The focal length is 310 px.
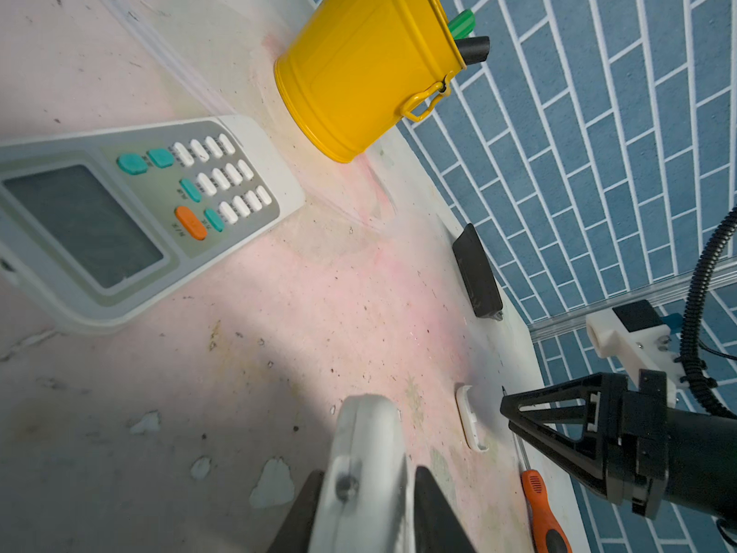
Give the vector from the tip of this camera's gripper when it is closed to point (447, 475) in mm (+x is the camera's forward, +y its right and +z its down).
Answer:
(138, 62, 85)

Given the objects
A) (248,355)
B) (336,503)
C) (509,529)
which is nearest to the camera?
(336,503)

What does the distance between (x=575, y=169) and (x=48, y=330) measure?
0.651m

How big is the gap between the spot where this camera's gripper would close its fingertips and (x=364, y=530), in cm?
2.8

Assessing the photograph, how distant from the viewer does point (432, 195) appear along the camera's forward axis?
1.650 feet

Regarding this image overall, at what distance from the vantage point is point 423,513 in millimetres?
70

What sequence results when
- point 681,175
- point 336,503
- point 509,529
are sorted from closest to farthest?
point 336,503 < point 509,529 < point 681,175

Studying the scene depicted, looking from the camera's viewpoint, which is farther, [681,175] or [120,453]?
[681,175]

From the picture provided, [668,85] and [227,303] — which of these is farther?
[668,85]

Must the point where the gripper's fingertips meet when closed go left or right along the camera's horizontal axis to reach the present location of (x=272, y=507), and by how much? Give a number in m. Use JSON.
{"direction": "left", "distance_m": 0.038}

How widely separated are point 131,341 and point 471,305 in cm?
40.9

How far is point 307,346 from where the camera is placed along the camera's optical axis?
0.550 feet

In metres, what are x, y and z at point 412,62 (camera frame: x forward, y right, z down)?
(0.219, 0.030, -0.133)

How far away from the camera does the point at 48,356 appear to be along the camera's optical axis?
89 mm

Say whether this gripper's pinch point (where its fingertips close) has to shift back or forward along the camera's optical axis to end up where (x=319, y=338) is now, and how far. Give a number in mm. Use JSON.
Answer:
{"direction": "forward", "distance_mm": 88}

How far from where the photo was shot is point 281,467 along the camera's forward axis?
5.06 inches

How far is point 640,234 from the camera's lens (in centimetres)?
60.4

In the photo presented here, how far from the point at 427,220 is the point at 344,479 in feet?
1.250

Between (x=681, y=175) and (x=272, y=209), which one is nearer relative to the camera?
(x=272, y=209)

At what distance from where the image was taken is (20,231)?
3.30 inches

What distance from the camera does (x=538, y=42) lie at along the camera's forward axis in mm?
432

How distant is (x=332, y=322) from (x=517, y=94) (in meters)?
0.459

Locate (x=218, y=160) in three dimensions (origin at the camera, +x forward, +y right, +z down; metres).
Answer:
(0.151, -0.071, -0.050)

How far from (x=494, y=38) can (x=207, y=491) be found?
1.767 feet

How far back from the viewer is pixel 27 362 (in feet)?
0.279

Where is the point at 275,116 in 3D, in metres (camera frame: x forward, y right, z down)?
(0.232, -0.067, -0.106)

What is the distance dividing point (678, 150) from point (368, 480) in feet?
2.236
